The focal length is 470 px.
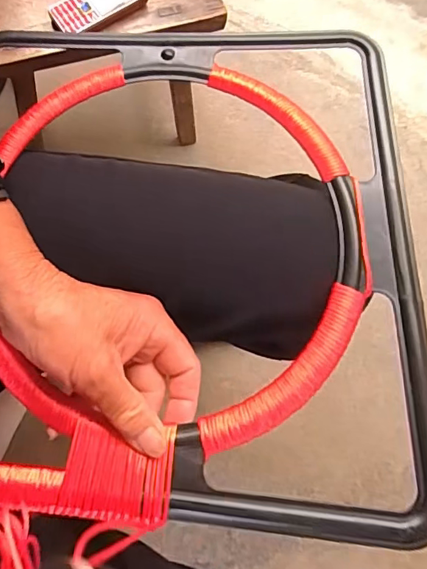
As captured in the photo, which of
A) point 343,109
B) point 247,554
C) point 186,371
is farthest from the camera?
point 343,109

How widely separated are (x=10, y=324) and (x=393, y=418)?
0.708 m

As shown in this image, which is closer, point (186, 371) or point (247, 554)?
point (186, 371)

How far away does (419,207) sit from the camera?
908mm

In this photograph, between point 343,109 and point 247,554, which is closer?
point 247,554

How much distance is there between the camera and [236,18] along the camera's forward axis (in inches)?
36.71

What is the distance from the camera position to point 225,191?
13.48 inches

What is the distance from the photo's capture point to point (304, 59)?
0.938m

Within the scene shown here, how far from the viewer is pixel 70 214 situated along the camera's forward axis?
12.73 inches

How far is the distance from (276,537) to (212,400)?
0.633 feet

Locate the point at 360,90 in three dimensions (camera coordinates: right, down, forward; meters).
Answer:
(0.295, -0.393, 0.923)

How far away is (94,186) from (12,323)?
0.117 meters

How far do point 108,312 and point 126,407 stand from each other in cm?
5.1

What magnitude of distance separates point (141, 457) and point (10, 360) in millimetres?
98

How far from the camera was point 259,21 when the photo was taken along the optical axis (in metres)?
0.954

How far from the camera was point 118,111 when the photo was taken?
2.899 ft

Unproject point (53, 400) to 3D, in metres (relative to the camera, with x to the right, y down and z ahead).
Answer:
(-0.099, 0.067, 0.303)

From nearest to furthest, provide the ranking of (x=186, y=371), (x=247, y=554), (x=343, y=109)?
(x=186, y=371) → (x=247, y=554) → (x=343, y=109)

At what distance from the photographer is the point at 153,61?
13.66 inches

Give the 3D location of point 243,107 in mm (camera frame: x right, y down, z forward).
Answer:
(61, -353, 893)

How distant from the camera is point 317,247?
0.328m

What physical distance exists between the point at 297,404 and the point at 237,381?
0.519 meters
